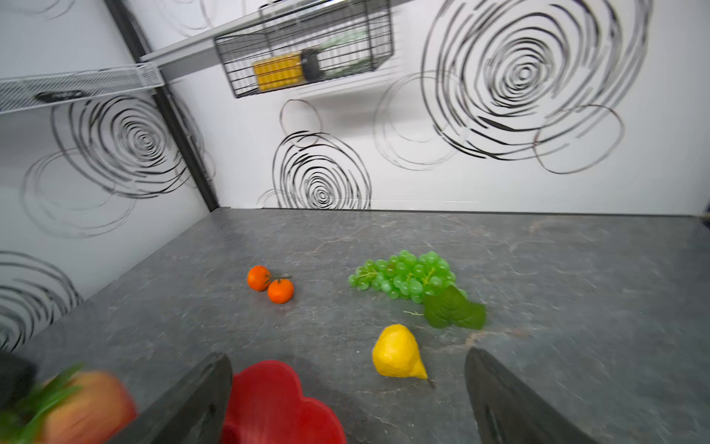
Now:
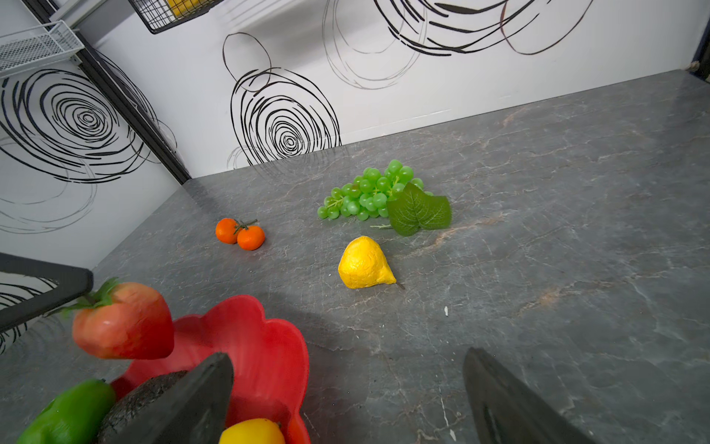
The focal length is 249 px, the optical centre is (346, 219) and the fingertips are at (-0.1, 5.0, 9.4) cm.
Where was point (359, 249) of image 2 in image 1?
[398, 340]
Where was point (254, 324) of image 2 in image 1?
[289, 398]
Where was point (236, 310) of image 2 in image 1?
[271, 377]
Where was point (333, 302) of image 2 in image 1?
[361, 385]
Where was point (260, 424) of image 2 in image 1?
out of view
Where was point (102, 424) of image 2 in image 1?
out of view
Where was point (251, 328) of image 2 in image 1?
[285, 401]
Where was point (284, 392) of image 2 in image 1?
out of view
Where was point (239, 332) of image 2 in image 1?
[270, 400]
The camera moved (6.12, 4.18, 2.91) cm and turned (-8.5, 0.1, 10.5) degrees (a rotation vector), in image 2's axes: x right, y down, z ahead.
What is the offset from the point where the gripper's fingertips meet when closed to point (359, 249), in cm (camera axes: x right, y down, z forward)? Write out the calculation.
Same point in image 1: (398, 340)
Lens distortion: small
Without the rotation = (398, 340) rotated by (8.5, -0.1, -10.5) degrees = (411, 287)
Shift in x = 411 − 359 = 52 px
Pixels from centre = 411 − 346 = 65 px
Depth = (focal length × move right − pixels from centre × move ahead) / shift = (249 × 6.12 − 65 × 2.91) / 52 = (1523.88 − 189.15) / 52 = 1334.73 / 52 = 25.7 cm
Right of the camera ≈ 1.3 cm
Down from the camera ≈ 2.8 cm
From the fingertips = (right, down, depth) − fingertips = (1.3, 2.8, 25.7) − (-0.1, 5.0, 9.4) = (1.4, -2.2, 16.3) cm
Would closing now pinch that exact spot? no
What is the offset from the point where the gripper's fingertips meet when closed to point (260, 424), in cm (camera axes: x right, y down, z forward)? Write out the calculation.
Same point in image 1: out of view, so can't triangulate
Estimated depth ≈ 18.4 cm
Right of the camera ≈ -6.3 cm
Down from the camera ≈ 14.2 cm
From the fingertips = (right, down, depth) − fingertips = (-6.3, 14.2, 18.4) − (-0.1, 5.0, 9.4) = (-6.2, 9.2, 9.0) cm
Would closing now pinch that exact spot? no
